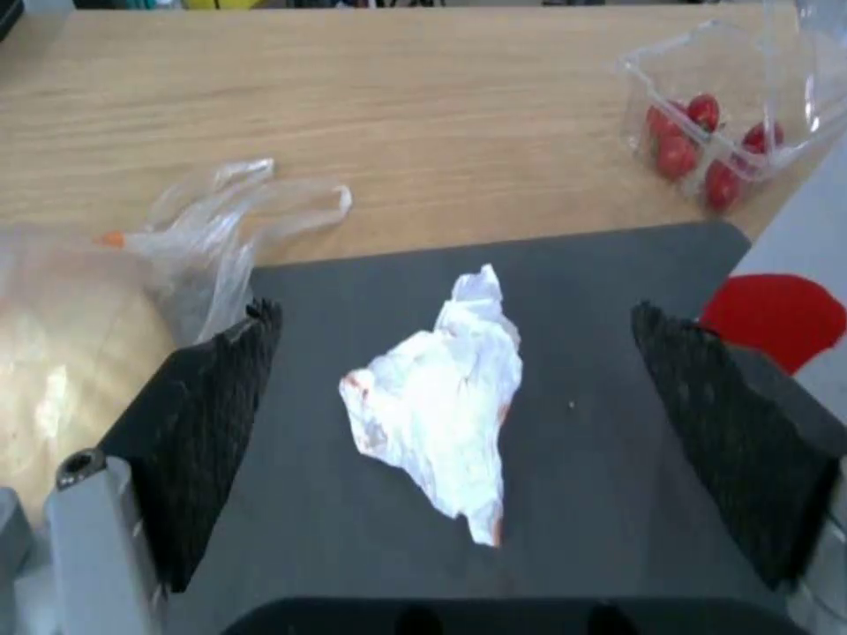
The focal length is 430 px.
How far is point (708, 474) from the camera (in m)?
0.094
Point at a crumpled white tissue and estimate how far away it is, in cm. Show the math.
Location: (438, 400)
Edge pixels: (339, 385), (508, 408)
Apparent size = √((508 - 339)² + (408 - 385)²) = 171 px
Actual size ≈ 6.7 cm
Depth = focal length × actual size / apparent size = 430 × 6.7 / 171 = 16.8 cm
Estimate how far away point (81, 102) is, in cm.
30.7
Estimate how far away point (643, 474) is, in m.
0.198
